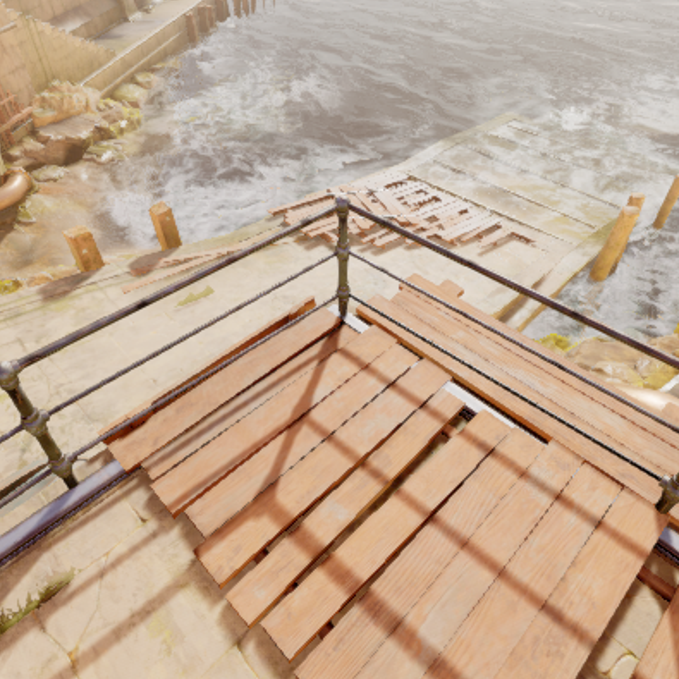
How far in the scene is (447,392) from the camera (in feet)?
11.4

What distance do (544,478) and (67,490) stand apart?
2.57 meters

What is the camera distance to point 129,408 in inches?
339

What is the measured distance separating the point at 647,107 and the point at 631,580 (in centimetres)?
2648

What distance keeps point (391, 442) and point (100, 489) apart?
63.5 inches

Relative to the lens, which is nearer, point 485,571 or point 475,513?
point 485,571

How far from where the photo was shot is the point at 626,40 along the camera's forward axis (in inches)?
1171

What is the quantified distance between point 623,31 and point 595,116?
1413 centimetres

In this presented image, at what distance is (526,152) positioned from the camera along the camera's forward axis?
61.9 ft

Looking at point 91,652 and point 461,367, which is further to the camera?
point 461,367

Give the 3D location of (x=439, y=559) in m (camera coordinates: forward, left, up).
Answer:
(2.77, -0.48, -1.05)

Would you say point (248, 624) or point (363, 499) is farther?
point (363, 499)

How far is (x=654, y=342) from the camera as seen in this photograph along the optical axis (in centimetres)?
1167

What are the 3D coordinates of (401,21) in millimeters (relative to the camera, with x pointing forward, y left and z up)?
(32891, -3898, 20059)

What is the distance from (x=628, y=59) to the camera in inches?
1087

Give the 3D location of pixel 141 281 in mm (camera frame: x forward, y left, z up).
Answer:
(11149, 4036, 1235)

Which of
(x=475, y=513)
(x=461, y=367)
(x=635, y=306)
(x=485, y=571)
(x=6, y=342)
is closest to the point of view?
(x=485, y=571)

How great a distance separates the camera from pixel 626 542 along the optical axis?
9.24ft

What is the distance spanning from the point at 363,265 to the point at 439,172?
669 centimetres

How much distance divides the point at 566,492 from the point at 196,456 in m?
2.02

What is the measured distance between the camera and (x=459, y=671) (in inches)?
96.4

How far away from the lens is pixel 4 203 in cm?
1444

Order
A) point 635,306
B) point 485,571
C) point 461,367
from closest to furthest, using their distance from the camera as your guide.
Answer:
point 485,571 < point 461,367 < point 635,306
